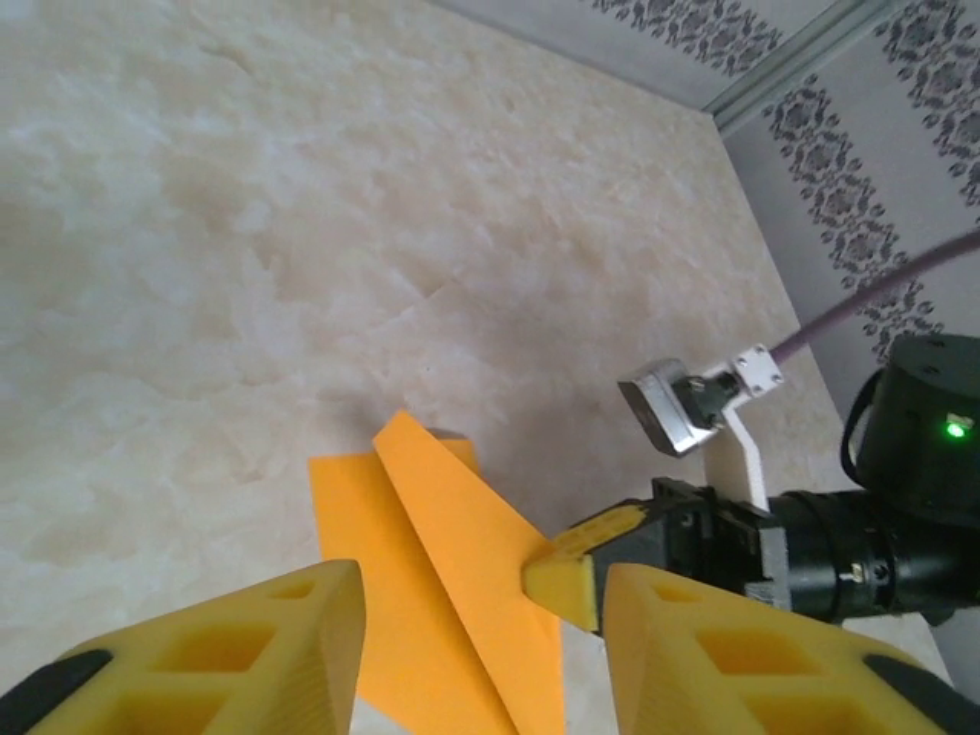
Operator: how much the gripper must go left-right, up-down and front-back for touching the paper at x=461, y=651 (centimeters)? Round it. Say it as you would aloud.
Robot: One centimetre left, seventeen centimetres down, thirteen centimetres forward.
